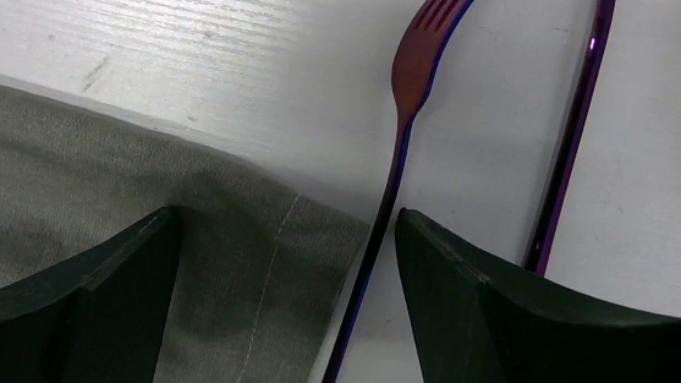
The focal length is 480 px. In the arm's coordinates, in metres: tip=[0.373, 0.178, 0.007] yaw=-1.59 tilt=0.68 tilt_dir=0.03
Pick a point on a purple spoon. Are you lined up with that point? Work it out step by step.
Purple spoon: at (594, 43)
Going straight down, the gripper lands at: (285, 218)
Error right in the image ≈ 0.089 m
Error up in the image ≈ 0.053 m
Image right, in the arm's axes = (cos(yaw), sin(yaw)) = (cos(-1.59), sin(-1.59)) = (-0.019, -1.000)
Image up, in the arm's axes = (-sin(yaw), cos(yaw)) = (1.000, -0.019)
Move = error right * image right + error up * image up = 0.089 * (-0.019, -1.000) + 0.053 * (1.000, -0.019) = (0.051, -0.090) m
Goal = tip + move = (0.373, 0.178) + (0.051, -0.090) = (0.424, 0.088) m
Length of the move = sqrt(0.051^2 + (-0.090)^2) = 0.103 m
Lined up (within 0.02 m)? 0.103 >= 0.02, so no
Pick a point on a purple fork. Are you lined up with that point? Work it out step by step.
Purple fork: at (423, 67)
Going straight down, the gripper lands at: (285, 218)
Error right in the image ≈ 0.040 m
Error up in the image ≈ 0.046 m
Image right, in the arm's axes = (cos(yaw), sin(yaw)) = (cos(-1.59), sin(-1.59)) = (-0.019, -1.000)
Image up, in the arm's axes = (-sin(yaw), cos(yaw)) = (1.000, -0.019)
Move = error right * image right + error up * image up = 0.040 * (-0.019, -1.000) + 0.046 * (1.000, -0.019) = (0.045, -0.041) m
Goal = tip + move = (0.373, 0.178) + (0.045, -0.041) = (0.418, 0.137) m
Length of the move = sqrt(0.045^2 + (-0.041)^2) = 0.061 m
Lined up (within 0.02 m)? 0.061 >= 0.02, so no
